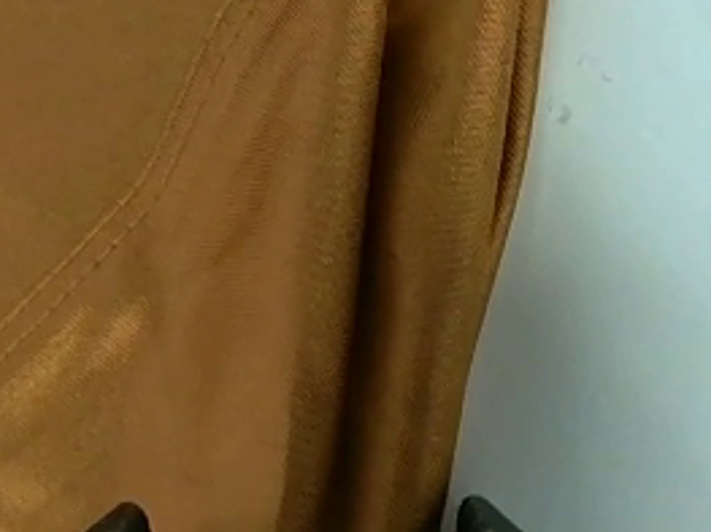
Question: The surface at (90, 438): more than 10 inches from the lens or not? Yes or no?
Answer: No

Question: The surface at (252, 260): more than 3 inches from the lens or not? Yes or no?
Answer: Yes

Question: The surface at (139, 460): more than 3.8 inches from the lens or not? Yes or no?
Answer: Yes

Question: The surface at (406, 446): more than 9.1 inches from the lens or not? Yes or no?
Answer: No

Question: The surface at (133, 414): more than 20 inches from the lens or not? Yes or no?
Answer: No

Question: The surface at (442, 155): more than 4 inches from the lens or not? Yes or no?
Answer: Yes

